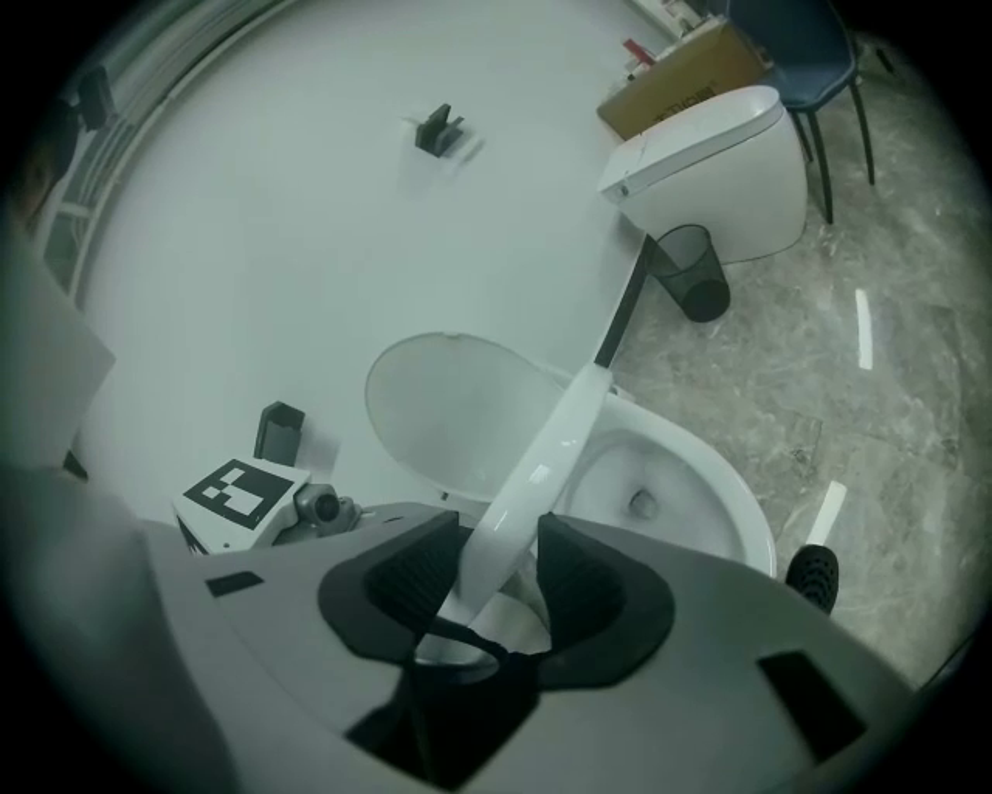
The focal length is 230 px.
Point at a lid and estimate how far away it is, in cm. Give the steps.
Location: (456, 407)
Endpoints: (409, 467), (492, 343)
Apparent size = sqrt((492 - 409)**2 + (467 - 343)**2) = 149 px
True size ~ 33.1 cm
Distance from the camera = focal length * true size / apparent size = 230 * 33.1 / 149 = 51.1 cm
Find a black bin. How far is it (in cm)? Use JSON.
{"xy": [704, 293], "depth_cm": 59.2}
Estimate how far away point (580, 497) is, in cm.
48.7
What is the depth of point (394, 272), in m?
0.64
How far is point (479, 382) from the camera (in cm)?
49.6
